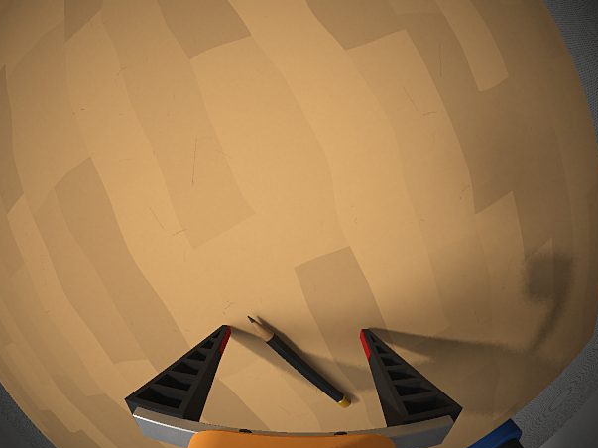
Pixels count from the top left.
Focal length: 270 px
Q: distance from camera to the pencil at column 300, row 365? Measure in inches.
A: 6.3 in
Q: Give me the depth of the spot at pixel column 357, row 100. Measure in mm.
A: 142 mm
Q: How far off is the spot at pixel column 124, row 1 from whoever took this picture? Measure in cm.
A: 11.7 cm
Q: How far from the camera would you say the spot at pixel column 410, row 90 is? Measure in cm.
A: 14.2 cm
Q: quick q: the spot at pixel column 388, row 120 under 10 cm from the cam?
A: No
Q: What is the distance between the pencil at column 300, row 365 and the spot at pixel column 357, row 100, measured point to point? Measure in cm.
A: 17.1 cm
